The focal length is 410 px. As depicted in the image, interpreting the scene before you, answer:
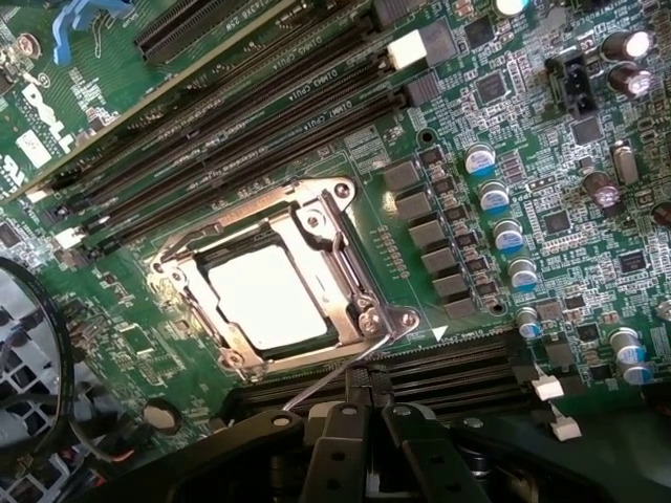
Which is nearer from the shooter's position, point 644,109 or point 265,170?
point 644,109

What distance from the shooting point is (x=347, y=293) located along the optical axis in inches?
5.99

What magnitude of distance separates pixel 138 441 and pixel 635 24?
28.7 cm

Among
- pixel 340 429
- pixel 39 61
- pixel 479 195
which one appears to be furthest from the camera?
pixel 39 61

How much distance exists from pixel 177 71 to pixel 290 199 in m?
0.057

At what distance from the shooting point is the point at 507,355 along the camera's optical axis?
0.140 meters

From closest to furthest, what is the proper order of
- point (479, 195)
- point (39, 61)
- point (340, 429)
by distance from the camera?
1. point (340, 429)
2. point (479, 195)
3. point (39, 61)

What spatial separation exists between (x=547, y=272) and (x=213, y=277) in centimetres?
12.3

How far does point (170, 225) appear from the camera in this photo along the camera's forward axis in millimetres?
168

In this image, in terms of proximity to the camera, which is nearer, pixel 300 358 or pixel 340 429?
pixel 340 429

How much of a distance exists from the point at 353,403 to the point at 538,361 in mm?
82

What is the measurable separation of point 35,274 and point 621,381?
0.266m

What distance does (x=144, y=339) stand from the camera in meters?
0.210

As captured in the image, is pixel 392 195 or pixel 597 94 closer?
pixel 597 94

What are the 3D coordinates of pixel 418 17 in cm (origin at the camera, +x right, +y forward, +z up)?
(2.3, 11.1, 6.5)

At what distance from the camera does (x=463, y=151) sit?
0.125 meters

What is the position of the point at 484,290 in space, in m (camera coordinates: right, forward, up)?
(0.053, 0.145, -0.012)

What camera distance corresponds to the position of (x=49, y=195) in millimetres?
157

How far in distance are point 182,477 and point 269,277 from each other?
0.284 ft

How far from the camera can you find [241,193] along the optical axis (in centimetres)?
15.1

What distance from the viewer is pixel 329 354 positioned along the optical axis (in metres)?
0.173

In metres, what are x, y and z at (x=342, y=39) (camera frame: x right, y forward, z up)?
(0.002, 0.117, 0.062)

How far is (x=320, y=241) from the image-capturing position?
0.146m
